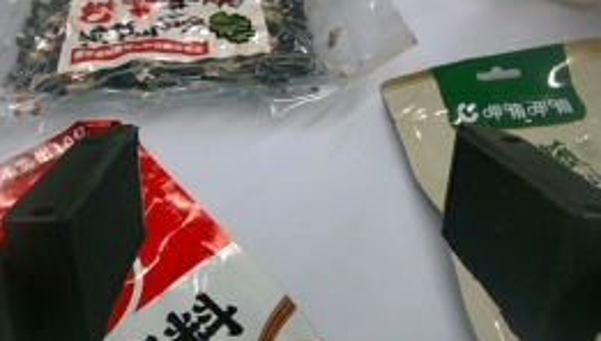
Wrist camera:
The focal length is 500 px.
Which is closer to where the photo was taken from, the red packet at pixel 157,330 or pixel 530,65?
the red packet at pixel 157,330
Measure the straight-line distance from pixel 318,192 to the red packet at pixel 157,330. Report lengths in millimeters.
97 millimeters
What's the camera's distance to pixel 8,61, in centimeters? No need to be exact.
27 centimeters
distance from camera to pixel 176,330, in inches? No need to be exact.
7 inches
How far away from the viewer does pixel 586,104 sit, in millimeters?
280 millimeters
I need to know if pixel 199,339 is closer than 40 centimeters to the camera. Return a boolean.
true
